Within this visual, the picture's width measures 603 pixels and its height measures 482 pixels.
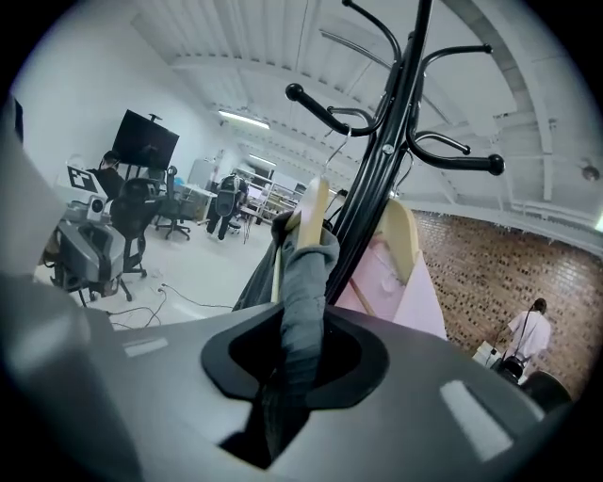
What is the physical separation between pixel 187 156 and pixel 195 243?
225.4 centimetres

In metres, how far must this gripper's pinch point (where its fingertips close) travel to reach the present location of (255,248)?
3.24

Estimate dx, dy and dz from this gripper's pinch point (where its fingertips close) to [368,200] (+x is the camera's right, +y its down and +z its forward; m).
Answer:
(0.083, -0.091, 0.041)

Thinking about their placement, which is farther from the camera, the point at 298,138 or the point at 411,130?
the point at 298,138

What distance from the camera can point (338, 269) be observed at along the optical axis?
0.16m

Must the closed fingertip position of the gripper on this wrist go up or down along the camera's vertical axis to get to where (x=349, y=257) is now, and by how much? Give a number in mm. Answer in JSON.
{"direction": "up", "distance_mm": 27}

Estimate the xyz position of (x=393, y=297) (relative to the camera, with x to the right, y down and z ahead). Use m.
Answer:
(0.101, 0.069, 0.132)

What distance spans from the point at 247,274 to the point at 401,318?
91.55 inches

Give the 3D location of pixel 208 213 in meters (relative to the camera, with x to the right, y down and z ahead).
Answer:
(-2.256, -0.539, 3.105)

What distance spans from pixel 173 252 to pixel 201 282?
77.0 cm

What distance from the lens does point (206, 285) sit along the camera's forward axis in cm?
154.7

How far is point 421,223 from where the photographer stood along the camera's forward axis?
2689 millimetres

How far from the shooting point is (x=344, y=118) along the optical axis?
6.126 feet

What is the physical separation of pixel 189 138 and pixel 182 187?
3.911 feet

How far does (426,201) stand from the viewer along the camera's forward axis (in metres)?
2.69

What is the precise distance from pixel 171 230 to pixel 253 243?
71.38 inches

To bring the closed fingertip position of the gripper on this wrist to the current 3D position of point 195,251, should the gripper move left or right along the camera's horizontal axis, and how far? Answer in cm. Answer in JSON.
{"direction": "left", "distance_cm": 174.5}

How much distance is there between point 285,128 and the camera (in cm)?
292.3

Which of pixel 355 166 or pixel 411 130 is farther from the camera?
pixel 355 166

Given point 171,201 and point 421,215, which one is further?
point 421,215

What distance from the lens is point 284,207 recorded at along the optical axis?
4.28 m

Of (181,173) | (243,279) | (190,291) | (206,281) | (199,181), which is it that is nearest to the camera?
(190,291)

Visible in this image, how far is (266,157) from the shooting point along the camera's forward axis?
3.87 meters

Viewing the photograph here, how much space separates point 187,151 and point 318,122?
120.59 inches

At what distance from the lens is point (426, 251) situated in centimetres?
236.3

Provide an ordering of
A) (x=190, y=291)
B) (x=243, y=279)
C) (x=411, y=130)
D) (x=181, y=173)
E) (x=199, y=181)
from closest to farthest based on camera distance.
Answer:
1. (x=411, y=130)
2. (x=190, y=291)
3. (x=243, y=279)
4. (x=181, y=173)
5. (x=199, y=181)

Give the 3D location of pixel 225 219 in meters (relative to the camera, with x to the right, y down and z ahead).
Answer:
(-1.607, -0.329, 2.820)
